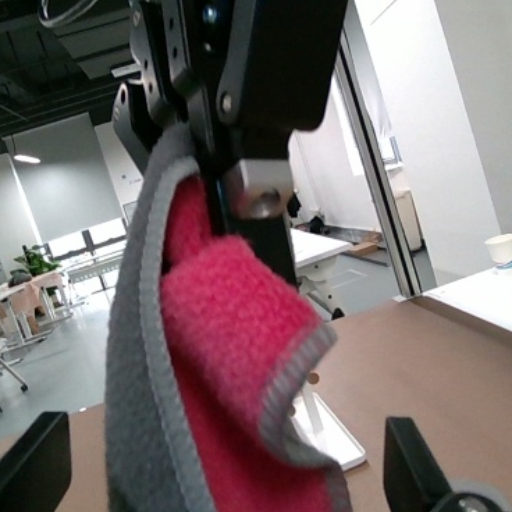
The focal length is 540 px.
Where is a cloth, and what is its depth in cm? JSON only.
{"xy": [213, 349], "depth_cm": 13.8}
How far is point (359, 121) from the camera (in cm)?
124.4
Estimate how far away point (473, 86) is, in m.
2.577
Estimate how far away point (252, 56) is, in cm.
16.1
